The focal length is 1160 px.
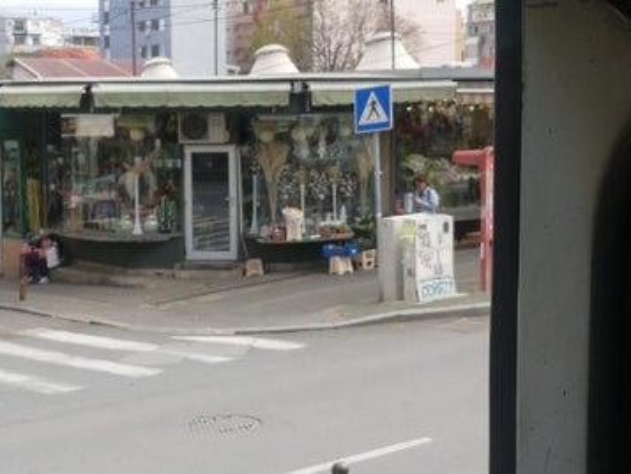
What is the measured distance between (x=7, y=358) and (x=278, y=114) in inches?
293

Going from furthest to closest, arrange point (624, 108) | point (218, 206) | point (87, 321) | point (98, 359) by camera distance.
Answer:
point (218, 206)
point (87, 321)
point (98, 359)
point (624, 108)

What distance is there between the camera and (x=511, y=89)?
2106 millimetres

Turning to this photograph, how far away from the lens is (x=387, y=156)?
68.9 feet

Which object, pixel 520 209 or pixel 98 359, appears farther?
pixel 98 359

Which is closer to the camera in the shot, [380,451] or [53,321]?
[380,451]

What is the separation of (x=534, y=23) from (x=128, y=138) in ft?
60.5

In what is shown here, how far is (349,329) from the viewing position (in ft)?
49.0

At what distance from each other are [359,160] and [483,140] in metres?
3.93

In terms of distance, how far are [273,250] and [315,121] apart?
7.57 ft

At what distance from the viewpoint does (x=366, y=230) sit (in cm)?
2009

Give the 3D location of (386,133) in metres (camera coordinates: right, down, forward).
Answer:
(1.26, -1.85, 20.79)

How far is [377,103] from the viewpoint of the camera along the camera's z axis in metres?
15.5

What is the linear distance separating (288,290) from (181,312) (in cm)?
195

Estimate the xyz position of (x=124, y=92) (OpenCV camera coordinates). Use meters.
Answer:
(-3.14, -2.37, 18.87)

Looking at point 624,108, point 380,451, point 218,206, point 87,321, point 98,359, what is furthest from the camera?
point 218,206

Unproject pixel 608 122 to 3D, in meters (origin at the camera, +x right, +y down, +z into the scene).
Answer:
(0.48, -0.19, 1.94)

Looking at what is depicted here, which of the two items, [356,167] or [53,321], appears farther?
[356,167]

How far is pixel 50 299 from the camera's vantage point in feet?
61.3

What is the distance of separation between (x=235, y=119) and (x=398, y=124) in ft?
10.6

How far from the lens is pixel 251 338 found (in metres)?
14.5

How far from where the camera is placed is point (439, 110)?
21.5 metres

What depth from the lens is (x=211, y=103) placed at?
60.7 feet
